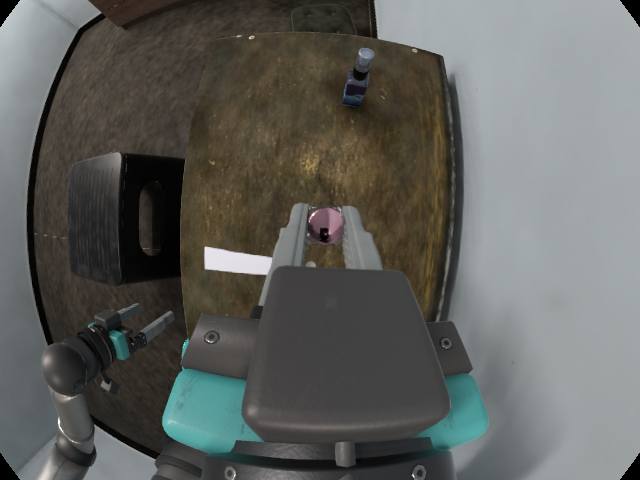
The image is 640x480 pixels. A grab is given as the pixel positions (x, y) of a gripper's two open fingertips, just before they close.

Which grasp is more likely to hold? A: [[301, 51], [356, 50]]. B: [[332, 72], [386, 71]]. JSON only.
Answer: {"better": "B", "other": "misses"}

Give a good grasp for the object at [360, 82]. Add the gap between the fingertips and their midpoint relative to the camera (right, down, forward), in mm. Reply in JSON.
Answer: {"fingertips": [[342, 65], [377, 76]], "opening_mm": 38, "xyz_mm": [42, -176, 194]}

